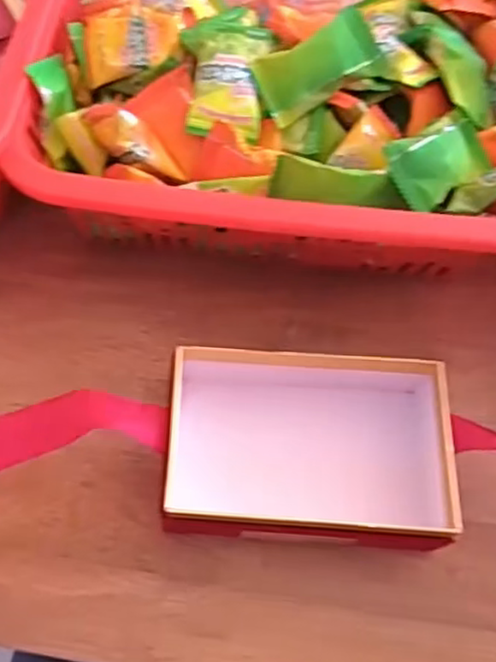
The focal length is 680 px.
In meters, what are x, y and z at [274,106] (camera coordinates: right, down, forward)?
(0.014, -0.119, 0.360)

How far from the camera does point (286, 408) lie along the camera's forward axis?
39.1cm

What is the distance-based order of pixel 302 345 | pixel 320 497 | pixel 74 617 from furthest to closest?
pixel 302 345, pixel 320 497, pixel 74 617

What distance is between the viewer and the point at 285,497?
371mm

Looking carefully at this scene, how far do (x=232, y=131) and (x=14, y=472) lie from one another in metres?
0.215

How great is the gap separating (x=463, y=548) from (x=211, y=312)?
7.31 inches

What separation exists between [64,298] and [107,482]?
119mm

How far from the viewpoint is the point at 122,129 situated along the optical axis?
341 mm

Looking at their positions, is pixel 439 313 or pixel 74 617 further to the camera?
pixel 439 313

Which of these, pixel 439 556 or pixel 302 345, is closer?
pixel 439 556

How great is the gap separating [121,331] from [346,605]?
0.632ft

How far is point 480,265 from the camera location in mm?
415

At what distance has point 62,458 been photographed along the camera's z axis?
0.364 m

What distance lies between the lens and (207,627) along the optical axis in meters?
0.339

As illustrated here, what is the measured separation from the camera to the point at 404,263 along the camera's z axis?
1.312 feet

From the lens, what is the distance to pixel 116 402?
325mm

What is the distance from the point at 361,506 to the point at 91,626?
0.151 meters

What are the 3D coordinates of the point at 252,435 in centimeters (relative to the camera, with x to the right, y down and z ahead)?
(0.2, 5.8, 38.3)

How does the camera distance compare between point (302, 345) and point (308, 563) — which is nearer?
point (308, 563)

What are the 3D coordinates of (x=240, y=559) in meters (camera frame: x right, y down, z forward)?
(-0.005, 0.117, 0.353)

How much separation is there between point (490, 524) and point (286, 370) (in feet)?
0.430

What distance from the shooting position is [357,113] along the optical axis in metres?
0.355

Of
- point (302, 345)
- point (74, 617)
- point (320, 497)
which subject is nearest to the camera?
point (74, 617)
